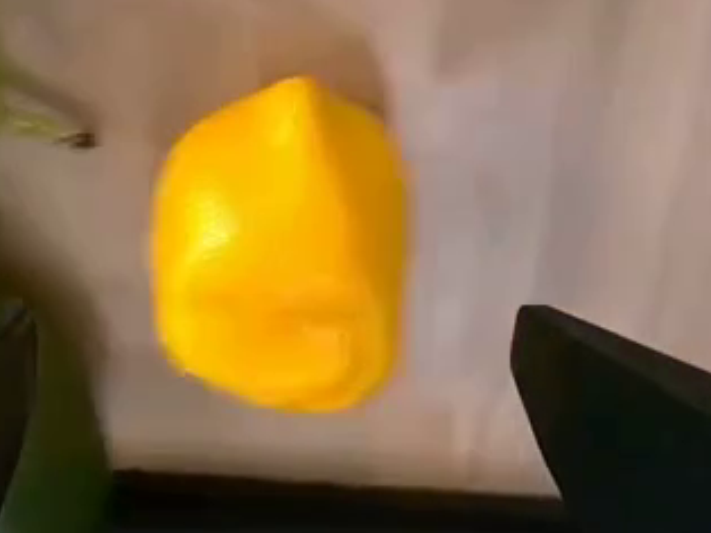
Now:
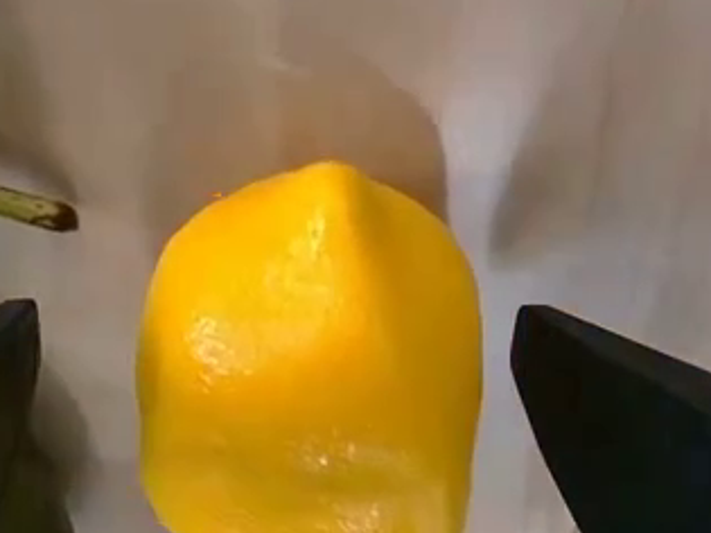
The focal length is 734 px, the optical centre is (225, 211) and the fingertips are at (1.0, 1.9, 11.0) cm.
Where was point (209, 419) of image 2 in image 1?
[208, 271]
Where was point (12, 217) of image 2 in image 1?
[42, 139]
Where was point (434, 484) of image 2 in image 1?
[376, 309]
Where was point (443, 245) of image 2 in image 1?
[383, 145]
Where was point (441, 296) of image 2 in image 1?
[377, 178]
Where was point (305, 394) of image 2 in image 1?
[279, 251]
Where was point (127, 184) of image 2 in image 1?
[135, 108]
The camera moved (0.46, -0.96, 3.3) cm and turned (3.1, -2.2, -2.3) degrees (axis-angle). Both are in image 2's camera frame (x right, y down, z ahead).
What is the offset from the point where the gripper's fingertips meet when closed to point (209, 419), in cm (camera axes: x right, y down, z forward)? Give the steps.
Match in image 1: (208, 271)
Lens distortion: small
Corrected for the turn = (208, 271) rotated by (-3.1, 2.2, 2.3) degrees = (233, 311)
Shift in y = 311 - 419 = -108 px
Pixels from centre = 311 - 211 = 100 px
Depth = (focal length * move down - pixels from centre * move ahead) / shift = (734 * (-0.96) - 100 * 3.3) / (-108) = (-704.64 - 330) / (-108) = -1034.64 / (-108) = 9.6 cm
Right of the camera = (x - centre x) * depth / focal length = (209 - 225) * 9.6 / 734 = -0.2 cm
Down from the camera = (y - centre y) * depth / focal length = (419 - 211) * 9.6 / 734 = 2.7 cm
From the fingertips = (right, down, depth) - fingertips = (-0.2, 2.7, 9.6) - (1.0, 1.9, 11.0) = (-1.2, 0.8, -1.4) cm
Between the fingers? yes
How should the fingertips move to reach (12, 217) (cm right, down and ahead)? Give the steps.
Match in image 1: (42, 139)
Lens distortion: small
Corrected for the turn = (42, 139) rotated by (-3.1, 2.2, 2.3) degrees = (75, 173)
Shift in x = 75 - 12 = 63 px
Pixels from centre = 75 - 225 = -150 px
Depth = (focal length * move right - pixels from centre * move ahead) / shift = (734 * 0.46 - (-150) * 3.3) / 63 = (337.64 - (-495)) / 63 = 832.64 / 63 = 13.2 cm
Right of the camera = (x - centre x) * depth / focal length = (12 - 225) * 13.2 / 734 = -3.8 cm
Down from the camera = (y - centre y) * depth / focal length = (217 - 211) * 13.2 / 734 = 0.1 cm
From the fingertips = (right, down, depth) - fingertips = (-3.8, 0.1, 13.2) - (1.0, 1.9, 11.0) = (-4.8, -1.8, 2.2) cm
Between the fingers? no
